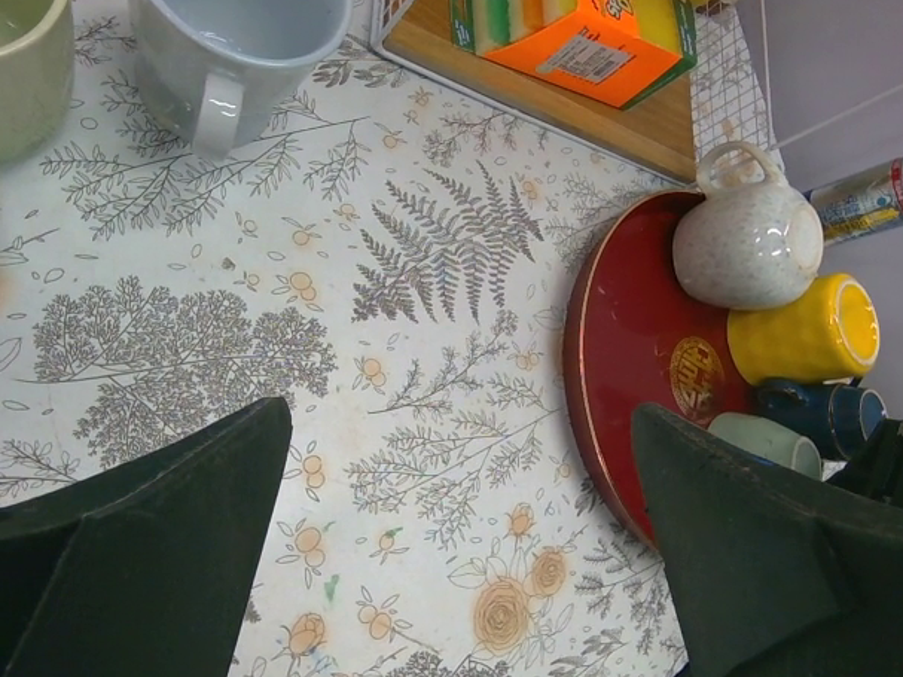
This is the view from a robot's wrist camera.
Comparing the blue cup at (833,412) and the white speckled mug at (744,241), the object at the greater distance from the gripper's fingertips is the blue cup.
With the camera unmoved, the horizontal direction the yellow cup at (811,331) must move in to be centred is left.
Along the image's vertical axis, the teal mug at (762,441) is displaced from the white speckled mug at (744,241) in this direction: down.
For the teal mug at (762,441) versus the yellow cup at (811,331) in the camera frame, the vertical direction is down.
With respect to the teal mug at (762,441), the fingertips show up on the left side of the frame.
